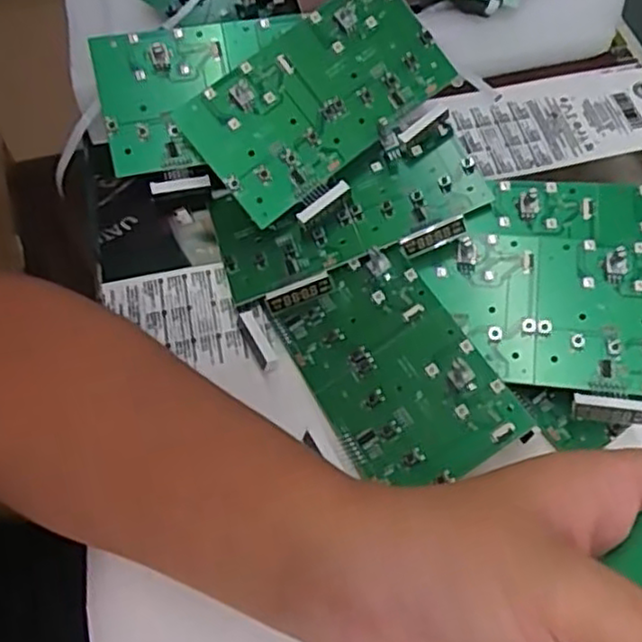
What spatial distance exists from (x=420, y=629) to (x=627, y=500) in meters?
0.088

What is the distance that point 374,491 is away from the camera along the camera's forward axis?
0.823ft

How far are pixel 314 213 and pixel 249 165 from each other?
45 mm

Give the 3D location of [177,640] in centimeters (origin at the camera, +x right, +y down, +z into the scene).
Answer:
(-6.0, 13.6, 31.8)

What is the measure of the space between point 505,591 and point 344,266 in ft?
0.664

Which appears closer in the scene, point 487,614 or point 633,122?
point 487,614

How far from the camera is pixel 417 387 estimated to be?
1.132 ft

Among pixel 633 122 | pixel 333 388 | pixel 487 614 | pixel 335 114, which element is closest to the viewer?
pixel 487 614

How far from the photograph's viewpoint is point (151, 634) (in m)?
0.318

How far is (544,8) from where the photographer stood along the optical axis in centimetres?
42.7

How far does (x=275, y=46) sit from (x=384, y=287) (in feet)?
0.501

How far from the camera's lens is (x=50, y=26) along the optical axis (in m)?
0.758

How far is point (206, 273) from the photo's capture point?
0.398 meters

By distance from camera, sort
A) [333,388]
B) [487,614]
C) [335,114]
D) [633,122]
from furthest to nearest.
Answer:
[633,122] > [335,114] > [333,388] > [487,614]

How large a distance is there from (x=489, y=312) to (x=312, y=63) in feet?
0.569

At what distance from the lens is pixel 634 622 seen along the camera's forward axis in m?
0.207

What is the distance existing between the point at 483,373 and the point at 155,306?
0.585 feet

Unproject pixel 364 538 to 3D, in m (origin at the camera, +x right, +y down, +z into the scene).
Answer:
(0.015, 0.070, 0.234)

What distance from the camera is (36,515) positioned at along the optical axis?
1.004 feet

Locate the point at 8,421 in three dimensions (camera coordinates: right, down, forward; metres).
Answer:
(-0.124, 0.039, 0.296)

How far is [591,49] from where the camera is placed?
0.460 m

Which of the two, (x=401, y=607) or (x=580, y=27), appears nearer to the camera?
(x=401, y=607)

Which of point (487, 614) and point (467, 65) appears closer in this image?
point (487, 614)
